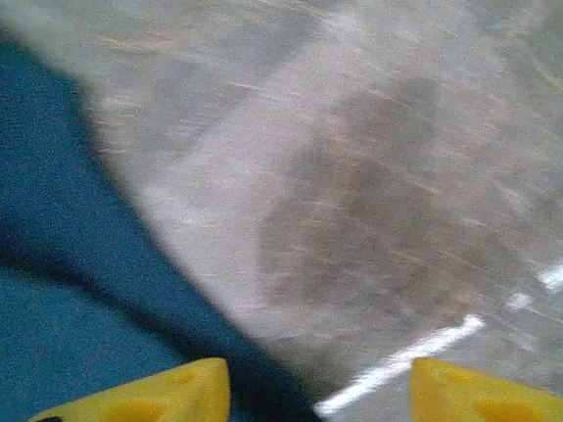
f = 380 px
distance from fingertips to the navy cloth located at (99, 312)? 83 mm
